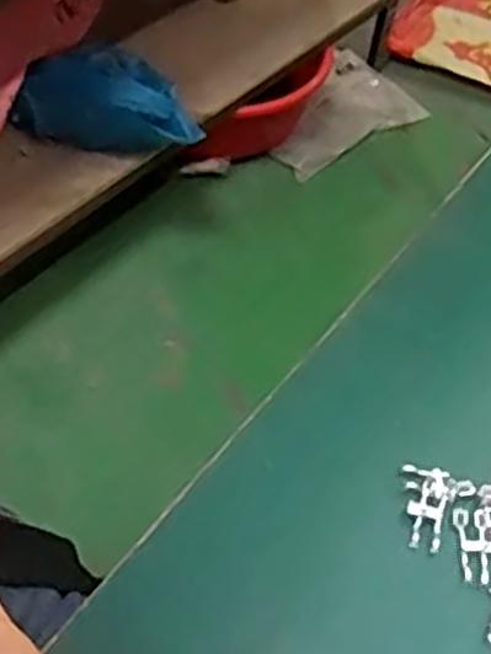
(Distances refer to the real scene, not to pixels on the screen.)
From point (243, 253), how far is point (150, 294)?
0.180 m

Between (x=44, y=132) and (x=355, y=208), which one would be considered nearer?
(x=44, y=132)

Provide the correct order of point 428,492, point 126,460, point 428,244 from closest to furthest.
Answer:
point 428,492 → point 428,244 → point 126,460

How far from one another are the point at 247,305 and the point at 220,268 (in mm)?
92

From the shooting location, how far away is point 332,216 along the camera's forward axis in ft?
4.993

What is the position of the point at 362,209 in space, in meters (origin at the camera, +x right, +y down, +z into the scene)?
(0.210, -0.212, 1.527)

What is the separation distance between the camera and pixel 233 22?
155.2 cm

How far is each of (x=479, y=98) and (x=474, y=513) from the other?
150.3 cm

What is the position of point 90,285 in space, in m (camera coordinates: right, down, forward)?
(-0.254, -0.069, 1.411)

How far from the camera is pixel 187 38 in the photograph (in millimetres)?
1478

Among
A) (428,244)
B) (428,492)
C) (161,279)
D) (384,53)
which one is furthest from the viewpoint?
(384,53)

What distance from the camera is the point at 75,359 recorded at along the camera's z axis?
1296 mm

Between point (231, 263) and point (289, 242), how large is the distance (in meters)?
0.111

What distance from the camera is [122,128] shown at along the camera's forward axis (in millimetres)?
1229

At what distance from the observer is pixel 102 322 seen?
53.38 inches

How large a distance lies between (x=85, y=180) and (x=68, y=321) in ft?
0.768

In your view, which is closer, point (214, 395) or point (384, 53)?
point (214, 395)

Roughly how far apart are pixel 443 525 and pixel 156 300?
1040 mm

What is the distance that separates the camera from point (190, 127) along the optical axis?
1221 millimetres

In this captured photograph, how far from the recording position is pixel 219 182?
154.6 centimetres

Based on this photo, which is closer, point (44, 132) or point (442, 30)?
point (44, 132)

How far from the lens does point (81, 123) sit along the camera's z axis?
124.9 centimetres

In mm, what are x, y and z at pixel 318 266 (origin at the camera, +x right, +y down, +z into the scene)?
(123, -104, 1450)
